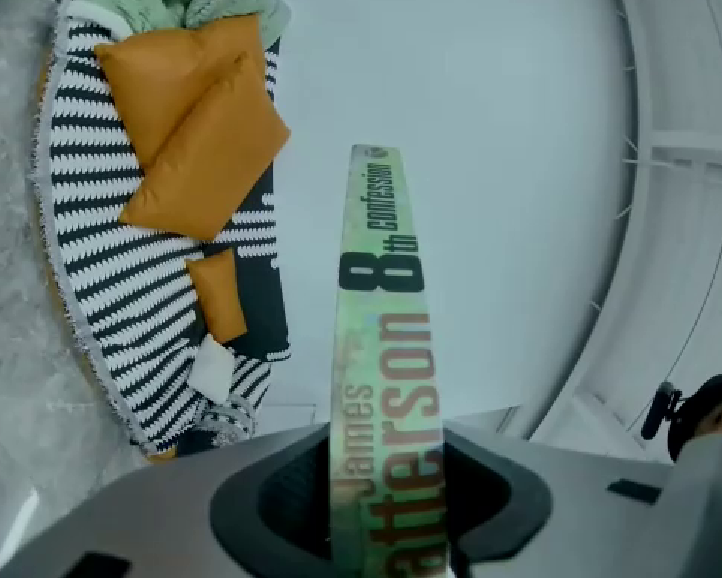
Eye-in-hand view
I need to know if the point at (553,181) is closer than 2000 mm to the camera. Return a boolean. True
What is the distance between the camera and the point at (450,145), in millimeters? Depth: 884 mm.
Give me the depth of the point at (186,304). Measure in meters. It's roughly 0.726 m from the lens.
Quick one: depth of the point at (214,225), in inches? The depth is 30.4 in.
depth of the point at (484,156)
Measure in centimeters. Around 89.9 cm.
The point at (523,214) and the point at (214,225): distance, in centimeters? ~140.8 cm
